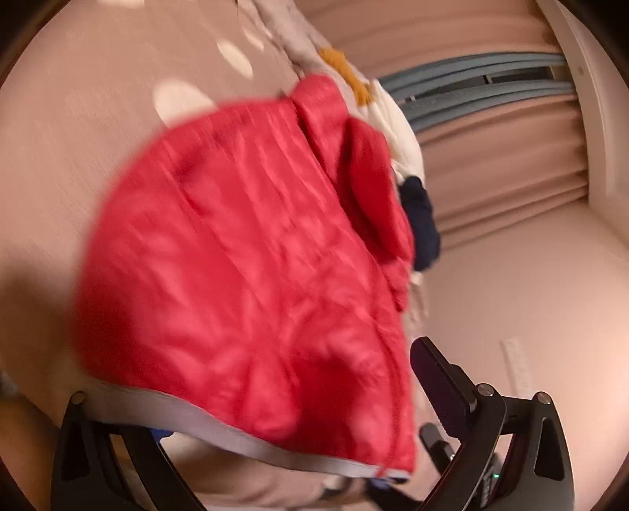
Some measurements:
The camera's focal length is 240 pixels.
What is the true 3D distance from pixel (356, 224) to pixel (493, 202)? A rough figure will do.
1.62 metres
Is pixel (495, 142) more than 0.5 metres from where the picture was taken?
yep
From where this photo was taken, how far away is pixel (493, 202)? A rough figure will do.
1.28 metres
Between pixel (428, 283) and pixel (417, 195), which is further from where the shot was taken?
pixel (428, 283)
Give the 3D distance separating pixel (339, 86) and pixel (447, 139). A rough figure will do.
1.02 metres
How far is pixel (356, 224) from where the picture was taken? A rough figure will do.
0.26 metres
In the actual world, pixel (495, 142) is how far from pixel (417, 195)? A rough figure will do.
1.03 metres
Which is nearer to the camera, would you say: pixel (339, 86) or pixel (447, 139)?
pixel (339, 86)
